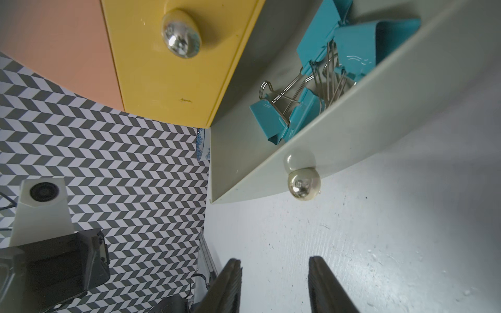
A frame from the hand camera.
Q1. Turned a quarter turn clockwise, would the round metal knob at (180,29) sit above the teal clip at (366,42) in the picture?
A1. yes

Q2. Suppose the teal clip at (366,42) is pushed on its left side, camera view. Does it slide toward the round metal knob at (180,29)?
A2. no

